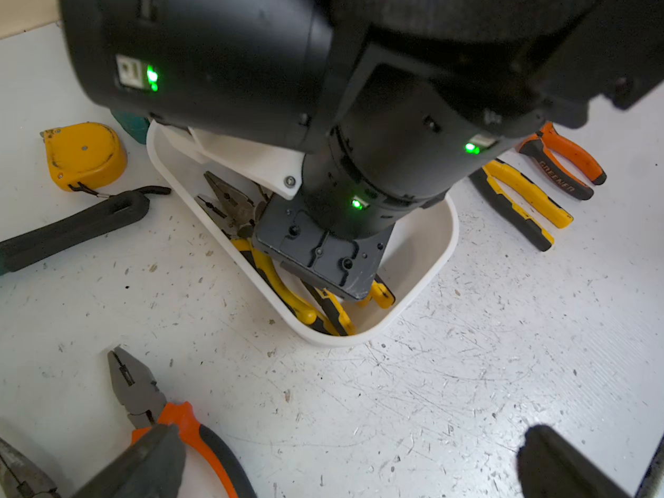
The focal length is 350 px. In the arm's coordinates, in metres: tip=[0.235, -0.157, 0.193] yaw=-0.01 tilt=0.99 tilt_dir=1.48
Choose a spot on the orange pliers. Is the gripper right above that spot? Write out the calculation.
Orange pliers: at (546, 141)
Spot straight below the gripper: (321, 450)
Error right in the image ≈ 0.246 m
Error up in the image ≈ 0.292 m
Image right, in the arm's axes = (cos(yaw), sin(yaw)) = (cos(-0.01), sin(-0.01)) = (1.000, -0.010)
Image up, in the arm's axes = (-sin(yaw), cos(yaw)) = (0.010, 1.000)
Move = error right × image right + error up × image up = 0.246 × (1.000, -0.010) + 0.292 × (0.010, 1.000) = (0.249, 0.290) m
New position = tip + move = (0.235, -0.157) + (0.249, 0.290) = (0.484, 0.133) m
Length of the move = √(0.249² + 0.290²) = 0.382 m
Lined up (within 0.02 m)? 0.382 ≥ 0.02, so no
